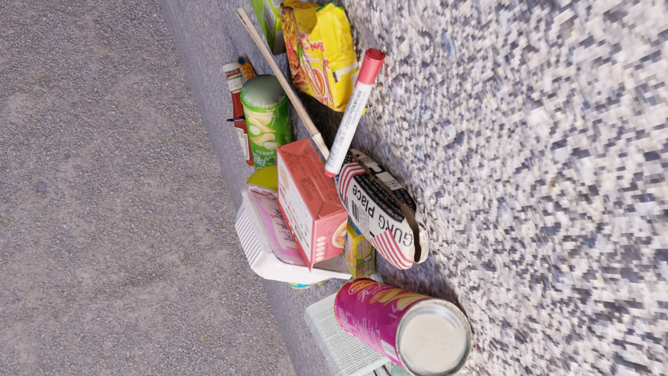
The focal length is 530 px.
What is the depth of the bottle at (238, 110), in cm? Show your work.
Endpoints: (235, 61), (247, 164)
Actual size ≈ 20.4 cm
Size in pixels = sqrt((247 - 235)^2 + (164 - 61)^2) = 104 px
Distance = focal length * actual size / size in pixels = 530 * 20.4 / 104 = 104.0 cm
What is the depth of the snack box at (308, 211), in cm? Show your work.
Endpoints: (282, 145), (335, 256)
Actual size ≈ 14.9 cm
Size in pixels = sqrt((335 - 282)^2 + (256 - 145)^2) = 123 px
Distance = focal length * actual size / size in pixels = 530 * 14.9 / 123 = 64.2 cm
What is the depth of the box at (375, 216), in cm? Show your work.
Endpoints: (342, 164), (427, 258)
Actual size ≈ 12.1 cm
Size in pixels = sqrt((427 - 342)^2 + (258 - 164)^2) = 127 px
Distance = focal length * actual size / size in pixels = 530 * 12.1 / 127 = 50.5 cm
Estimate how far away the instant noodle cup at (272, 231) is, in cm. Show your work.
Endpoints: (245, 185), (337, 278)
Actual size ≈ 18.3 cm
Size in pixels = sqrt((337 - 245)^2 + (278 - 185)^2) = 131 px
Distance = focal length * actual size / size in pixels = 530 * 18.3 / 131 = 74.0 cm
